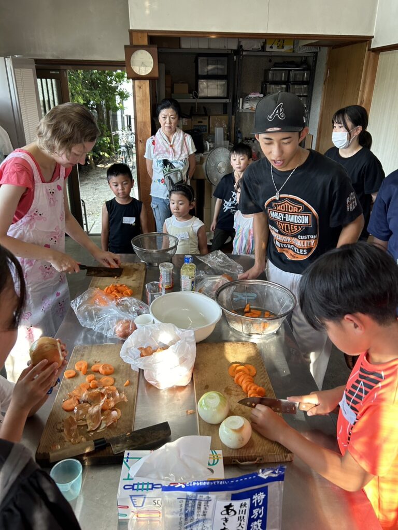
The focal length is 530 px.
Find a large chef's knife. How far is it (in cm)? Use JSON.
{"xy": [117, 442], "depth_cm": 131.3}
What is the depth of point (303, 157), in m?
1.942
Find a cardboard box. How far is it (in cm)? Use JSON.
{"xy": [150, 487], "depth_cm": 117.9}
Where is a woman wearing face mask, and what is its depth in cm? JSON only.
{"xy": [356, 156], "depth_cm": 279.2}
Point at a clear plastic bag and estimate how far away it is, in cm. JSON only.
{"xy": [108, 312], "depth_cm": 183.9}
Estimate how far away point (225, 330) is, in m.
1.788
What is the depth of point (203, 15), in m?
3.379
